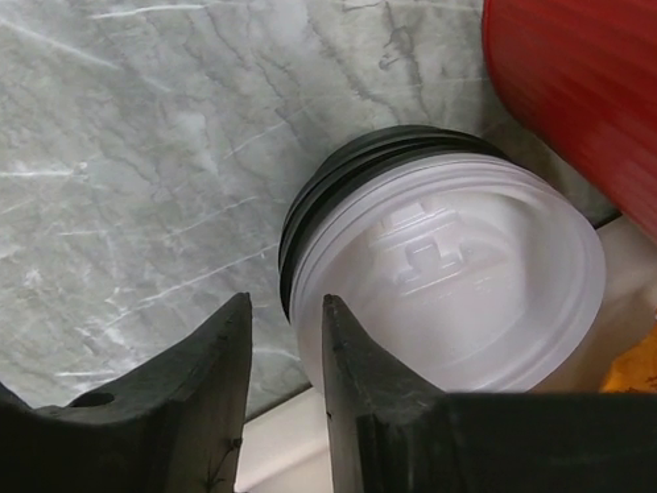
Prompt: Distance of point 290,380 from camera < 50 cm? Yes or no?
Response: Yes.

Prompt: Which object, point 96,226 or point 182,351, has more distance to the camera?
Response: Point 96,226.

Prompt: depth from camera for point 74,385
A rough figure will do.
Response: Approximately 23 cm.

